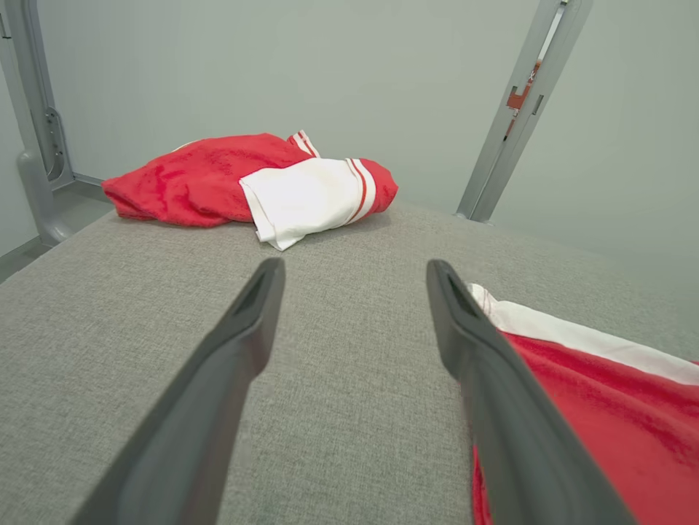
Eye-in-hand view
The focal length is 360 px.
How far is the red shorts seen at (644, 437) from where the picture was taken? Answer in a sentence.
That's 21.4 centimetres.
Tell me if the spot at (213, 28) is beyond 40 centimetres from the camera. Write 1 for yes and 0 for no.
1
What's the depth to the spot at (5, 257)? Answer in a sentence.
I'd estimate 61.5 centimetres.
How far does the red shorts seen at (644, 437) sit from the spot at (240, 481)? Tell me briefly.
Approximately 23.5 centimetres.
